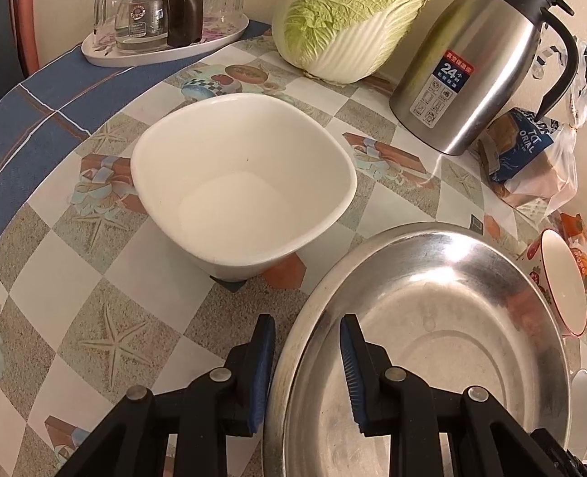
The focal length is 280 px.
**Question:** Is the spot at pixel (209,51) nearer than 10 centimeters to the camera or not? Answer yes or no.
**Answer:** no

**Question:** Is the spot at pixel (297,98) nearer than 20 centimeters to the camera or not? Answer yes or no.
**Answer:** no

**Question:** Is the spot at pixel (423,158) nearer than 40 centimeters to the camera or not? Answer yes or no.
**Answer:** yes

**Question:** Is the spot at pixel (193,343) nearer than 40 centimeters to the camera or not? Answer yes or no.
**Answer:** yes

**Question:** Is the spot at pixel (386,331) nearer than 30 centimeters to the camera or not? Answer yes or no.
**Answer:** yes

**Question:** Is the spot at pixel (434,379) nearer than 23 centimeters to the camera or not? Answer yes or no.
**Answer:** yes

